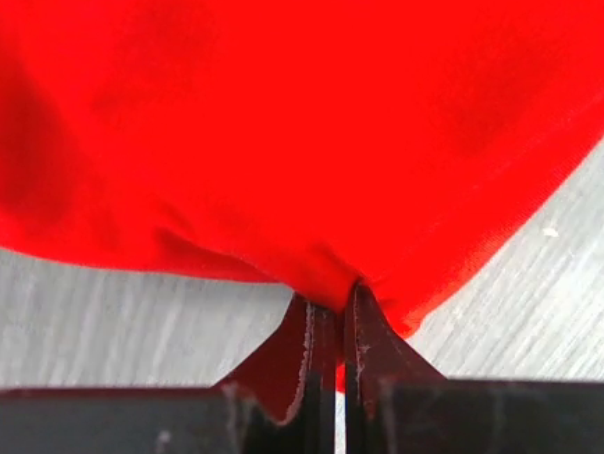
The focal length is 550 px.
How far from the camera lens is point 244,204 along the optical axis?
0.437ft

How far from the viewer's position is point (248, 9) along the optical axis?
4.65 inches

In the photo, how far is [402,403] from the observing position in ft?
0.109

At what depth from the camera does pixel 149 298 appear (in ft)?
0.497

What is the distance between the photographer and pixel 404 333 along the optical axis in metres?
0.153

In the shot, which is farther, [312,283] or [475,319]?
[475,319]

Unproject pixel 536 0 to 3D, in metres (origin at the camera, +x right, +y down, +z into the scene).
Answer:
(0.052, -0.050, 0.117)

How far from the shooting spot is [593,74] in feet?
0.397

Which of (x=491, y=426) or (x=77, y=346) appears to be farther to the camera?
(x=77, y=346)

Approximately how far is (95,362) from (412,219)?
0.099 m

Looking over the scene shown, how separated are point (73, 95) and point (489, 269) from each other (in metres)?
0.114

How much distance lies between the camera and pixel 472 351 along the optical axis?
0.542 feet

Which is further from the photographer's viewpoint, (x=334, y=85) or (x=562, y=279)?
(x=562, y=279)

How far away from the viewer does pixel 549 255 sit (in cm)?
15.1

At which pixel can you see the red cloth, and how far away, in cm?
(322,73), 12.4 cm

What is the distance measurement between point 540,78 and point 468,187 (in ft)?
0.099

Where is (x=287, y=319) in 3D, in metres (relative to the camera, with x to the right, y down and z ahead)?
(-0.003, 0.019, 0.112)

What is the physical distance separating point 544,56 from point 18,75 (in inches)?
4.58
